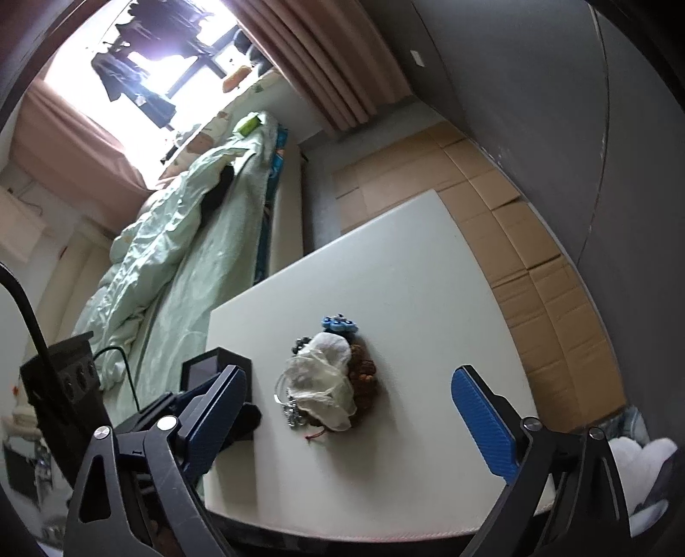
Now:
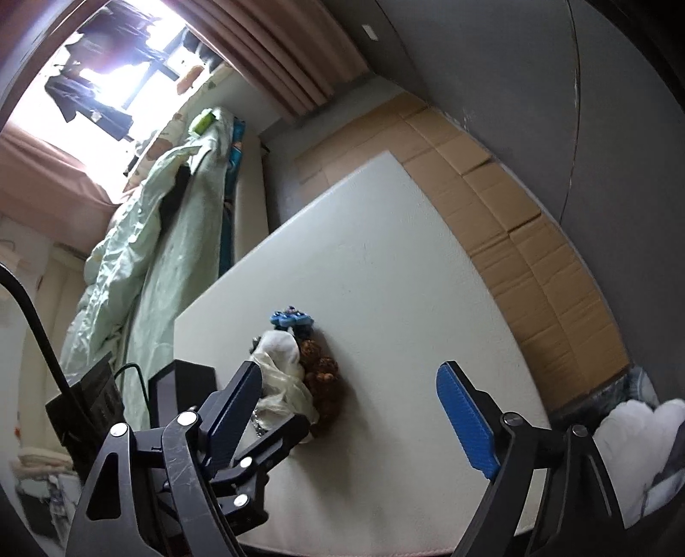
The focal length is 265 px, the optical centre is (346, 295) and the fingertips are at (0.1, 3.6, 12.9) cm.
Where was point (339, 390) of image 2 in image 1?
[374, 389]
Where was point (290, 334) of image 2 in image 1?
[342, 337]
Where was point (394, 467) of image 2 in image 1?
[415, 458]
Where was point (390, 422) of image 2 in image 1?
[415, 420]
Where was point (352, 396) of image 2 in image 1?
[384, 395]
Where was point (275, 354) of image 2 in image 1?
[328, 353]
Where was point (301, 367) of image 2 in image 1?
[347, 366]
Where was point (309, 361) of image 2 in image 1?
[353, 362]
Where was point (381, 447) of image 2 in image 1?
[405, 441]
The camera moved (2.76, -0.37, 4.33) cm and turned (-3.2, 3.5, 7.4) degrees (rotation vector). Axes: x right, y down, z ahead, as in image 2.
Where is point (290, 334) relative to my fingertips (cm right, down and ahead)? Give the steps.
Match in image 1: (342, 337)
Lens distortion: small
With the camera's turn undone = (342, 337) rotated by (3.2, -3.5, -7.4) degrees = (330, 323)
Parallax in x = 330 - 290 = 40 px
Pixels from centre = 330 - 346 = -16 px
Depth = (focal length · move right - pixels from centre · move ahead) / parallax = (265 · 2.76 - (-16) · 4.33) / 40 = (731.4 - (-69.28)) / 40 = 800.68 / 40 = 20.0 cm
Right of the camera = (x - centre x) · depth / focal length = (290 - 346) · 20.0 / 265 = -4.2 cm
Down from the camera = (y - centre y) · depth / focal length = (334 - 295) · 20.0 / 265 = 2.9 cm
Offset = (right, down, depth) - fingertips = (-4.2, 2.9, 20.0) - (0.1, 3.6, 12.9) = (-4.3, -0.7, 7.1) cm
Is that point where the fingertips would close? no
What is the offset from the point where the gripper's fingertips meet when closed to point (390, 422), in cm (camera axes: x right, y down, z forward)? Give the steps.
Match in image 1: (415, 420)
Lens distortion: noticeable, but triangulation still works here
With the camera's turn undone = (415, 420) rotated by (3.2, -3.5, -7.4) degrees = (411, 392)
Parallax in y = 392 - 422 = -30 px
Pixels from centre = 392 - 295 = 97 px
Depth = (focal length · move down - pixels from centre · move ahead) / parallax = (265 · (-0.37) - 97 · 4.33) / (-30) = (-98.05 - 420.01) / (-30) = -518.06 / (-30) = 17.3 cm
Right of the camera ≈ 3.2 cm
Down from the camera ≈ 9.2 cm
Offset = (right, down, depth) - fingertips = (3.2, 9.2, 17.3) - (0.1, 3.6, 12.9) = (3.1, 5.6, 4.4) cm
Is that point where the fingertips would close? no
